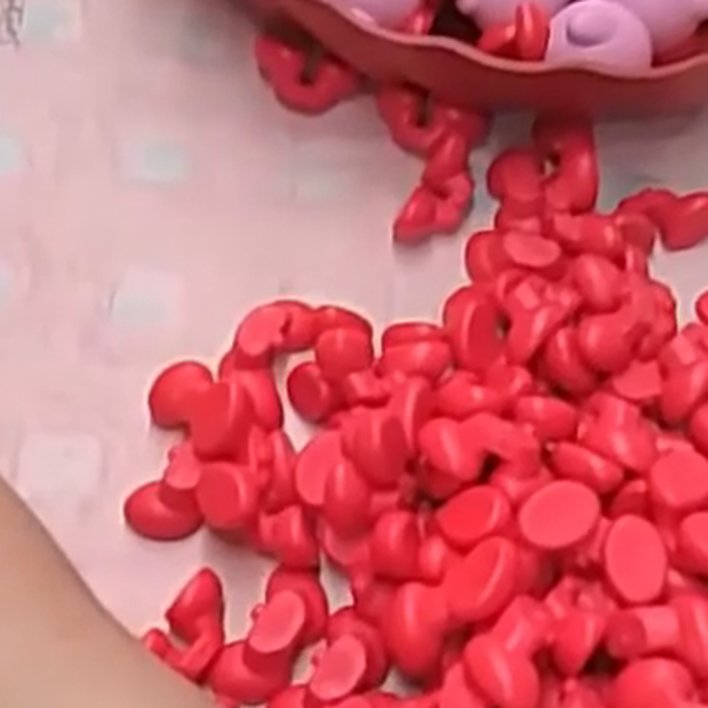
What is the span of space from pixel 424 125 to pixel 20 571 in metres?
0.182

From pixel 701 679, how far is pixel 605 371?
0.082 metres

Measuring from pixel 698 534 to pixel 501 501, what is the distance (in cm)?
4.0

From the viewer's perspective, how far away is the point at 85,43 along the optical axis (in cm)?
37.8

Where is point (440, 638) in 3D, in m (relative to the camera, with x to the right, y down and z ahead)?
(0.017, 0.057, 0.277)

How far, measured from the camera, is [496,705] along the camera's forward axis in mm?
257

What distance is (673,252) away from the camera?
13.86 inches

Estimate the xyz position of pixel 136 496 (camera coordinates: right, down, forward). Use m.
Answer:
(-0.049, 0.032, 0.309)

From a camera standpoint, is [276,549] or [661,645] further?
[276,549]

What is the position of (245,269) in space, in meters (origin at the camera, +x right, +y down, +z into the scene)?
(-0.028, -0.022, 0.346)

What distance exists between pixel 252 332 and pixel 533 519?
0.082m

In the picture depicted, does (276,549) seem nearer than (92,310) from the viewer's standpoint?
Yes

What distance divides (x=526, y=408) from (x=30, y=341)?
0.123 meters

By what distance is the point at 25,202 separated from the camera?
35.5cm

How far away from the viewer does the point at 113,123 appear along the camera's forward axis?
0.368 meters

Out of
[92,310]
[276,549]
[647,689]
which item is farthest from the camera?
[92,310]

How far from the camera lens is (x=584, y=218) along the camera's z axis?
1.102 ft

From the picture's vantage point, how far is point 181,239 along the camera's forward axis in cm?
35.1

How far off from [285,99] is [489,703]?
183 millimetres

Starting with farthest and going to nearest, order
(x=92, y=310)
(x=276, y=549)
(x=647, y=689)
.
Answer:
(x=92, y=310), (x=276, y=549), (x=647, y=689)

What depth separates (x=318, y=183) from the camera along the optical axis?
36.0 cm

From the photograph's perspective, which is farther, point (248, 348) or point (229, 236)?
point (229, 236)

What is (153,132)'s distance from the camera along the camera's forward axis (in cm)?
36.8
